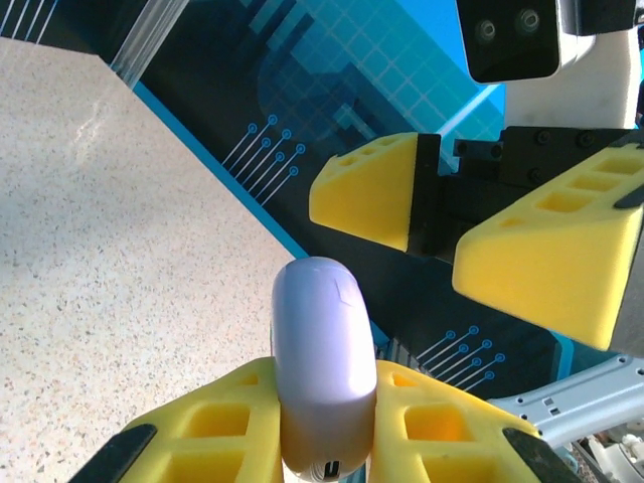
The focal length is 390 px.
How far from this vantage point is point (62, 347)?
1.035 ft

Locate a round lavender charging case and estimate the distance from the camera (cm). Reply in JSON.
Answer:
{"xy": [322, 352], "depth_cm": 7.1}

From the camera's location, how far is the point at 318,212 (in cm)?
16.6

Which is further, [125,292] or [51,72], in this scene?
[51,72]

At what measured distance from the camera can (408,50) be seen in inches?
24.43

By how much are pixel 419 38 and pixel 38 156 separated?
54.9 cm

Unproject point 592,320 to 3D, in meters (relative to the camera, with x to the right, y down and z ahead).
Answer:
(0.062, 0.018, 0.089)

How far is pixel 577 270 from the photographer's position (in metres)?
0.09

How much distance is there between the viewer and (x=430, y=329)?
0.74 meters

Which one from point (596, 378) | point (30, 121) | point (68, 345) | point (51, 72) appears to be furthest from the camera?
point (51, 72)

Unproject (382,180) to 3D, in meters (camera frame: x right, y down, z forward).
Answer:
(0.028, -0.027, 0.178)

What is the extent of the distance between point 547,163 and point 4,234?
16.46 inches

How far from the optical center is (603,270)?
86mm

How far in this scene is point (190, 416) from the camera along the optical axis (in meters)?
0.07

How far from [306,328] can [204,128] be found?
2.451 ft

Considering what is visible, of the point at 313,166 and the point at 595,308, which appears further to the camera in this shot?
the point at 313,166

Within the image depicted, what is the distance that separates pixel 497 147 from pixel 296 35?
0.58m

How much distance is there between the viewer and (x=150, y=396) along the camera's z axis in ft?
1.11
